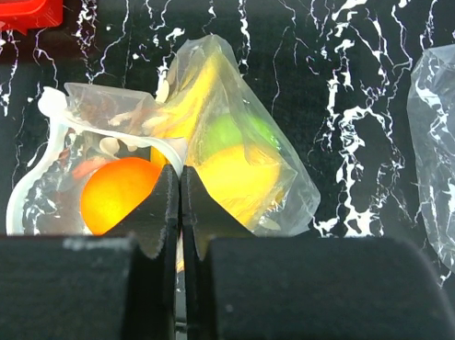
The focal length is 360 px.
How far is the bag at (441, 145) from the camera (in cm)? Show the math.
Actual size ≈ 21.7 cm
Edges: (441, 47), (441, 258)
Size in pixels = 258 - 47 = 211 px
Distance from the camera = focal length · actual size / size in pixels = 360 · 21.7 / 211 = 37.0 cm
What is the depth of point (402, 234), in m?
0.371
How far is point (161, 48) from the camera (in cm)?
41.8
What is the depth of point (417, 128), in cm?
37.7
